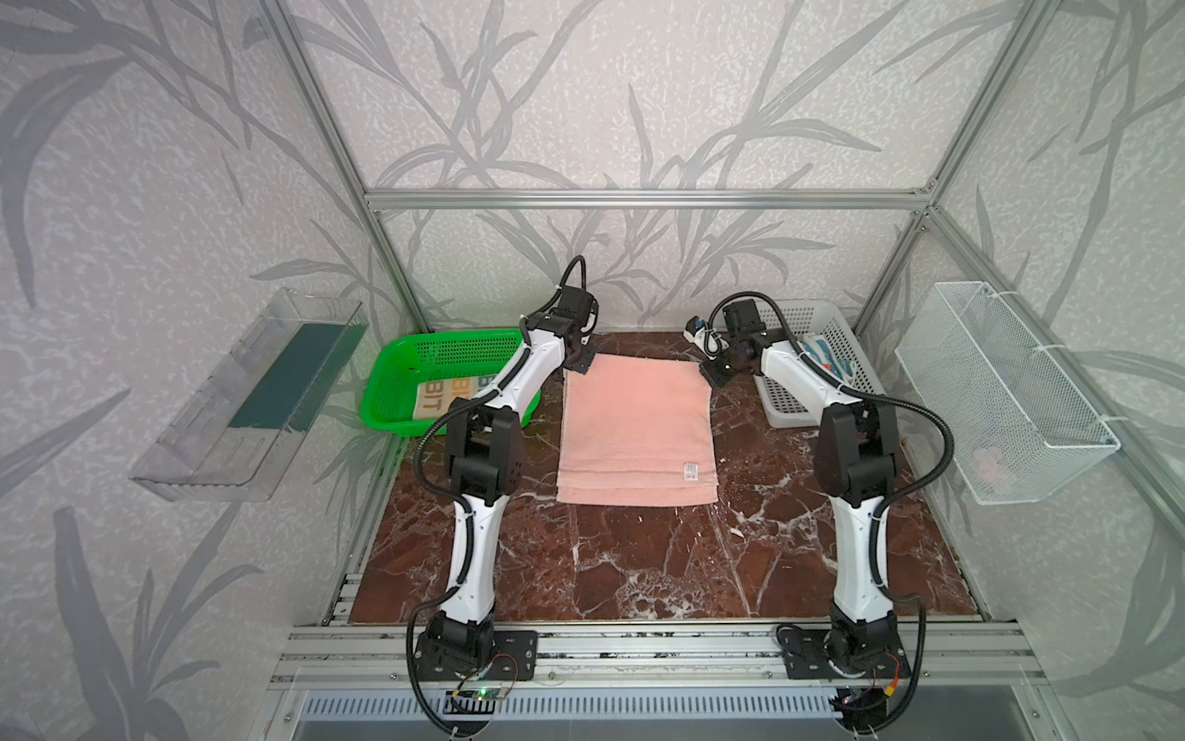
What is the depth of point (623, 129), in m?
0.883
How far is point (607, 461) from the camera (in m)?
0.982
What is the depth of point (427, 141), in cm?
89.3
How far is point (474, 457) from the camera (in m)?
0.605
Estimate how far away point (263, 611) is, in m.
0.728
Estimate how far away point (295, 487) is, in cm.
79.5
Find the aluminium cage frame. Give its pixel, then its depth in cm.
(379, 202), 95.5 cm
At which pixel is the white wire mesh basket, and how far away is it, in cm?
(994, 426), 80.7 cm
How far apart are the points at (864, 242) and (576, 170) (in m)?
0.694
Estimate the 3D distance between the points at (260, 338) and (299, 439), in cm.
20.0
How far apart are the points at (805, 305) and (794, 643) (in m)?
0.775
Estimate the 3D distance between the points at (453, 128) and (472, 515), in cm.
72.0
